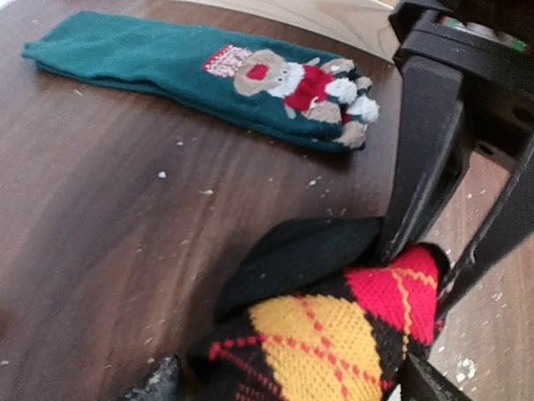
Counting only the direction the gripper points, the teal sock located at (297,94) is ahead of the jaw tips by 0.12 m.
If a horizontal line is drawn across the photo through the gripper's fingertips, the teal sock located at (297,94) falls above it.
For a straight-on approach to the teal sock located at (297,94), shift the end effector 0.00 m right and 0.08 m up.
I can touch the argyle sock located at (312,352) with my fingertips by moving 0.00 m right, 0.03 m up and 0.02 m back.
